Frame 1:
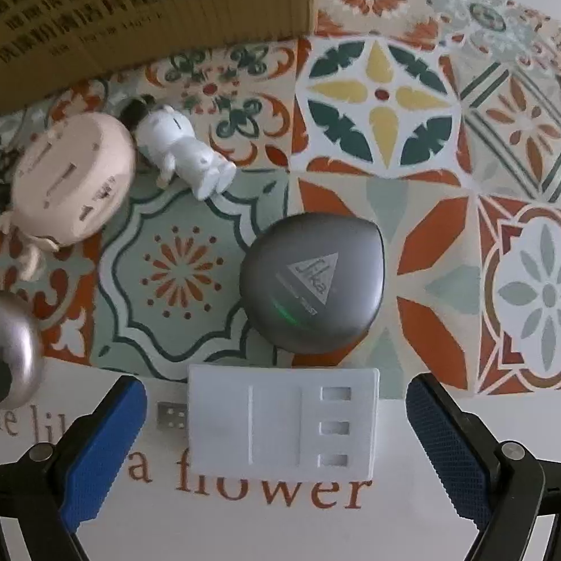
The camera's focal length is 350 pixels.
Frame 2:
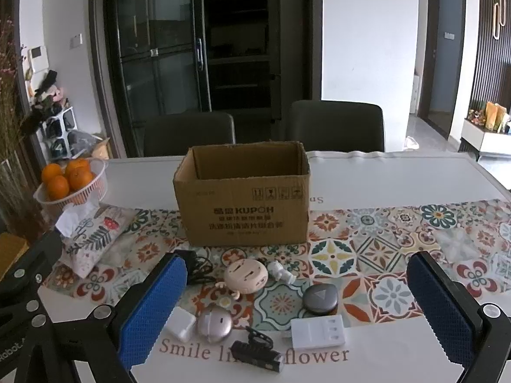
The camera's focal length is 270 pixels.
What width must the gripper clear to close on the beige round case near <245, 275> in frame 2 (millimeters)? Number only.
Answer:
71
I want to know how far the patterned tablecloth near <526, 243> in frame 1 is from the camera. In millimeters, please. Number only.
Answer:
144
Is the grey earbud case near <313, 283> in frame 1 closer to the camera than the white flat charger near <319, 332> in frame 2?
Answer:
Yep.
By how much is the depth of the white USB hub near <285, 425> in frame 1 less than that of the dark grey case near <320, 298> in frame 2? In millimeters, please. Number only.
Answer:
243
